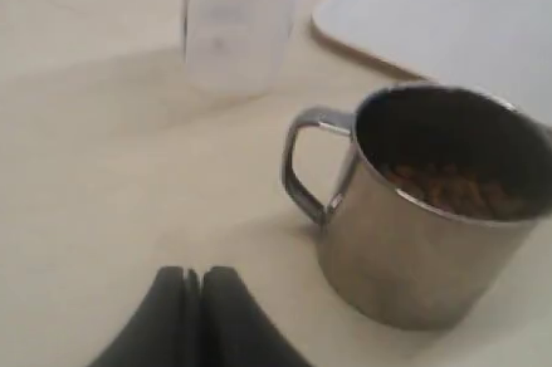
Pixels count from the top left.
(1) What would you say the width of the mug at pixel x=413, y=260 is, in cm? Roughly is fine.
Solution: 10 cm
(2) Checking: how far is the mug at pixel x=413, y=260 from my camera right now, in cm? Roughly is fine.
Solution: 24 cm
